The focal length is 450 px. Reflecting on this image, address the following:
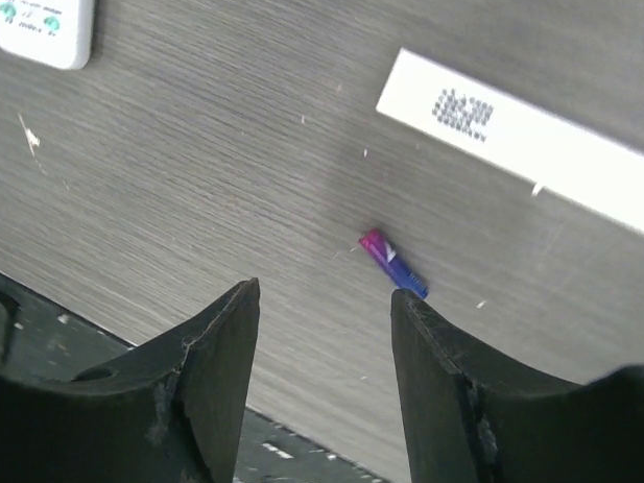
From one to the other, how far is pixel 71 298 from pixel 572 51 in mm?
310

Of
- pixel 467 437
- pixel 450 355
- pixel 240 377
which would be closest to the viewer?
pixel 467 437

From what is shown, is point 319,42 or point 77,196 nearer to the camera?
point 319,42

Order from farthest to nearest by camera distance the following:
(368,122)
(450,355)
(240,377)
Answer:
(368,122) → (240,377) → (450,355)

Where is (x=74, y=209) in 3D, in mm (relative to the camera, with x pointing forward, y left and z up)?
(273, 148, 19)

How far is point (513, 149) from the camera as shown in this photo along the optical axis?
0.197 m

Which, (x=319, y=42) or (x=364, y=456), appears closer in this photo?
(x=319, y=42)

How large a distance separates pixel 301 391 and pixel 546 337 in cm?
13.9

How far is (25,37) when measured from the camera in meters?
0.224

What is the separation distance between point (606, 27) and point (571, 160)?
0.053m

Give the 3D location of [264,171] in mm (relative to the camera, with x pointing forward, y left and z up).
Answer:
(234, 29, 36)

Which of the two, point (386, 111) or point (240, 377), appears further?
point (386, 111)

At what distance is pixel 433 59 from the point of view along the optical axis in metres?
0.199

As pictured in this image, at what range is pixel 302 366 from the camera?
26.2 cm

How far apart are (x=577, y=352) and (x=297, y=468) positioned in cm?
17.9

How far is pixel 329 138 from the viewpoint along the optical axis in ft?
0.724

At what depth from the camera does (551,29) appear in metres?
0.184

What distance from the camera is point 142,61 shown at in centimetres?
23.5

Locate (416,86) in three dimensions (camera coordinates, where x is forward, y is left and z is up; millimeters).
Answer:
(199, -42, 69)

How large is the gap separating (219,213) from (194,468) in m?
0.179

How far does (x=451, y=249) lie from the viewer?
0.220 meters

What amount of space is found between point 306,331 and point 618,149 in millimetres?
175

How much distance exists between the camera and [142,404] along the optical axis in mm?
58
